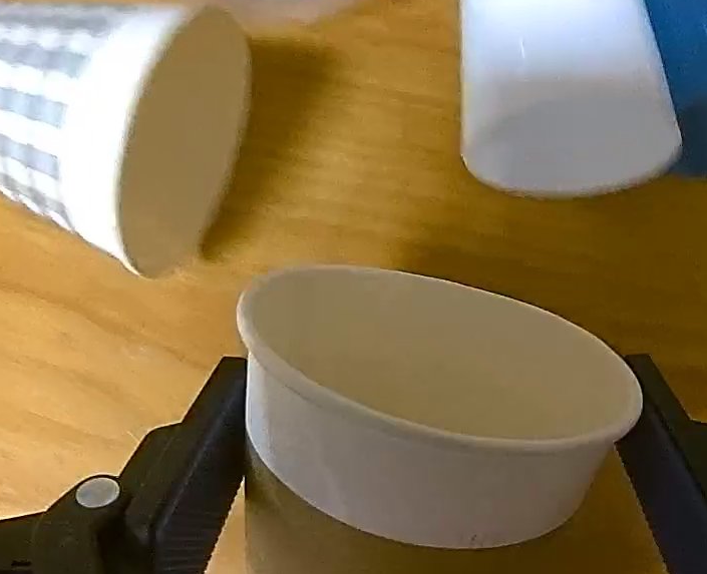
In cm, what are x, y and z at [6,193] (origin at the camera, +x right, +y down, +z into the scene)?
(-9.3, -2.1, 14.4)

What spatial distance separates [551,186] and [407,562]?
5.75 inches

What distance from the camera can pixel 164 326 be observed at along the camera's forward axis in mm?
173

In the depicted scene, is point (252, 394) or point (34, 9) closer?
point (252, 394)

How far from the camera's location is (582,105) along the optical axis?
15.2cm

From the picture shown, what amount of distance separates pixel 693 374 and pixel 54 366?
0.204 m

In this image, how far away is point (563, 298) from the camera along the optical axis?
19.0 cm

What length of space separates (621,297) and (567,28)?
0.298ft

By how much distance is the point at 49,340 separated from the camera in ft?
0.550

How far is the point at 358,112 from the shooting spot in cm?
20.0

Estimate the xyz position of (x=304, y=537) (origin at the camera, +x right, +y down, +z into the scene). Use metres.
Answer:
(-0.008, 0.038, 0.087)

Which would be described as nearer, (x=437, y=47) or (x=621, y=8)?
(x=621, y=8)

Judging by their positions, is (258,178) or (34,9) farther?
(258,178)

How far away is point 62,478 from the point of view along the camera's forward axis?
6.18 inches

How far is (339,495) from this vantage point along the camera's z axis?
0.080 metres

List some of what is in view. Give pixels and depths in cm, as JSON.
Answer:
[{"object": "checked paper cup", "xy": [77, 129], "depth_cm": 11.9}, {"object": "brown paper cup", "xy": [398, 499], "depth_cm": 7.6}, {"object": "white plastic cup", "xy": [558, 59], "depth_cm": 15.2}]

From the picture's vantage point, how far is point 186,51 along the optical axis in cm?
13.0

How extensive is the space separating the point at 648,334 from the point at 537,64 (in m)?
0.098
